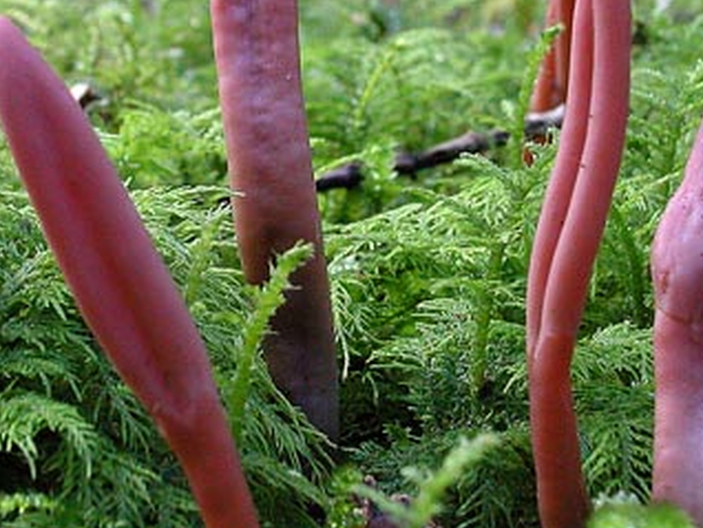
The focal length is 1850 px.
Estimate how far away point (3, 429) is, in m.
0.143
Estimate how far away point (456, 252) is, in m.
0.181
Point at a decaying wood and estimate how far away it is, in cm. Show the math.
Pixel: (441, 151)
Edge pixels: (315, 186), (564, 111)
Size in the image = √((564 - 315)² + (186 - 111)²) = 260 px
Real size ≈ 3.0 cm
Depth = focal length × real size / size in the image = 1850 × 3.0 / 260 = 21.3 cm
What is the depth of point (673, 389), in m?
0.139
